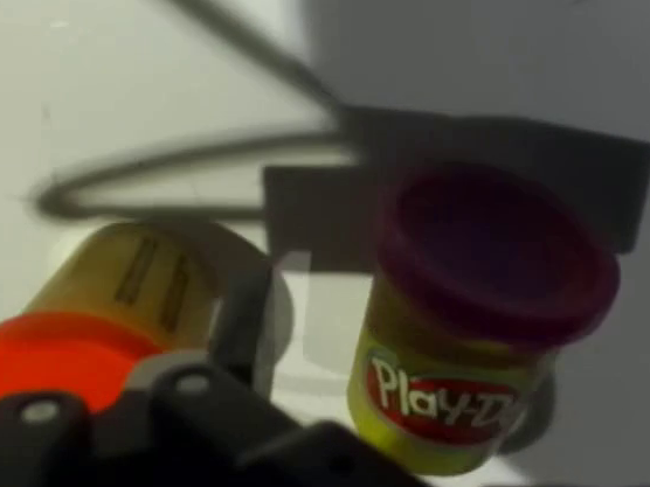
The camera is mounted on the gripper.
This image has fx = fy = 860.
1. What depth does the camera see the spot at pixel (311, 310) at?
21.5 centimeters
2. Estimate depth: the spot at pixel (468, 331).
15.6 centimeters
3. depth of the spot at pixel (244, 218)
20.4 centimeters
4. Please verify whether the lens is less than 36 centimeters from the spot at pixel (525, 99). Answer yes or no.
yes
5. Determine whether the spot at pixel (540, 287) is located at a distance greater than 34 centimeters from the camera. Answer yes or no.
no
